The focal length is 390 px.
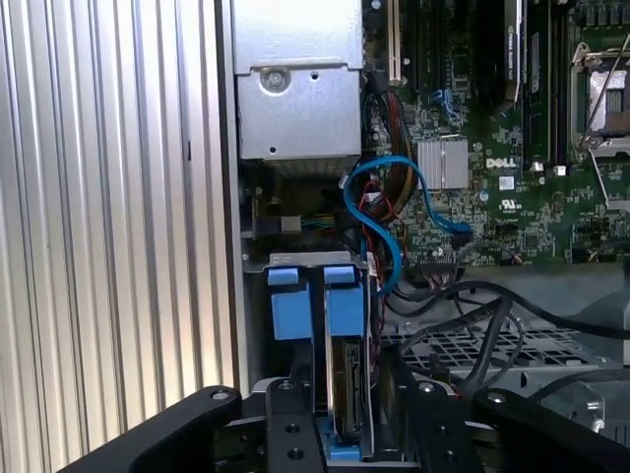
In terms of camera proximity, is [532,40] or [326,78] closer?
[326,78]

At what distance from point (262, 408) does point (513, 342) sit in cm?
29.0

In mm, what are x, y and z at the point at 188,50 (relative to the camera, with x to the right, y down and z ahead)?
(-117, -177, 359)

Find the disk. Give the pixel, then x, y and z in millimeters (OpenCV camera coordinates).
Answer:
[346,385], at (19, 83, 225)

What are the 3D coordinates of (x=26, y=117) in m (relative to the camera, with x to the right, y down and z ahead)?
(-0.271, -0.116, 0.362)

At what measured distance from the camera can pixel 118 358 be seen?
37.8 centimetres

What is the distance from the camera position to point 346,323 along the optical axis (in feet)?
0.711

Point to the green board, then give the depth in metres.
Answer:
[512, 168], 0.345 metres

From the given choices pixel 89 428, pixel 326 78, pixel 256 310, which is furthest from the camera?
pixel 89 428

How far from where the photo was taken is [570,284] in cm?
36.5

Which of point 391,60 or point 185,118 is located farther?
point 185,118

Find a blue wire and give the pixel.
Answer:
(395,160)

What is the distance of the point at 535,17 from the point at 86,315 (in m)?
0.484

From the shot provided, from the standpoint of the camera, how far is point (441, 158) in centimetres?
33.8

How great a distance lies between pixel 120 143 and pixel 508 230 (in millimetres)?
365

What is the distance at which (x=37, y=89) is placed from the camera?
0.360 metres

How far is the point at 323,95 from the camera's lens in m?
0.199

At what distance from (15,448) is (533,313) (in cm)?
52.2

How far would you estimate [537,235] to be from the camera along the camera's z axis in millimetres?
351

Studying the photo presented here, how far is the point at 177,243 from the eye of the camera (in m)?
0.370
